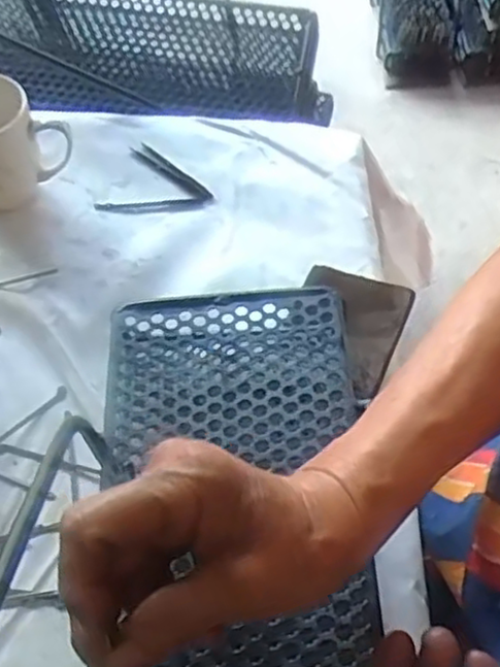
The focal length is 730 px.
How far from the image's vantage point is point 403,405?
0.31 meters

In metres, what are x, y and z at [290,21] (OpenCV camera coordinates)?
(0.043, -0.313, 0.790)

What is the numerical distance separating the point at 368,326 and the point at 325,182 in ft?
0.57

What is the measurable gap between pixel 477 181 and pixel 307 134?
0.87m

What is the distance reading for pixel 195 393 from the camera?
0.43 m

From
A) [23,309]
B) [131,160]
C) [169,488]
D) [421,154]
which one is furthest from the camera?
[421,154]

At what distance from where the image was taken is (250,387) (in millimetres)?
431

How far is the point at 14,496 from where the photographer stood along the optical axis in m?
0.49

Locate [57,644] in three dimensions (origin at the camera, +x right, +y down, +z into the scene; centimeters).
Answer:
(-11.7, 18.8, 43.0)

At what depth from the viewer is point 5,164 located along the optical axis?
62.2 cm

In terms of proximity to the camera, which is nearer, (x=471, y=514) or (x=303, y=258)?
(x=471, y=514)

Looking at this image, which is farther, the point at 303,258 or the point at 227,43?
the point at 227,43

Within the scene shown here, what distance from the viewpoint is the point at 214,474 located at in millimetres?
250

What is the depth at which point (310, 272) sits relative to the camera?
0.58 metres

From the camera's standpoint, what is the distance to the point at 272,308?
46.5 cm

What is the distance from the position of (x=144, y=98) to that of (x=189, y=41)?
3.16 inches

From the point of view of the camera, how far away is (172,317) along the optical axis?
1.540 ft

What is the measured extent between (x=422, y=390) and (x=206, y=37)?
618 mm

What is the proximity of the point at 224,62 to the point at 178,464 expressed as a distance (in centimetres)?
67.6

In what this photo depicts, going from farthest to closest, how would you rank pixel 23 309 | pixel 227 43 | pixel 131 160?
pixel 227 43 → pixel 131 160 → pixel 23 309

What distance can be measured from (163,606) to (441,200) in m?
1.30

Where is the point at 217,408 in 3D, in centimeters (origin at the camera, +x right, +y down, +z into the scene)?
(-1.9, 4.4, 42.3)

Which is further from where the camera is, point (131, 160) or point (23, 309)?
point (131, 160)
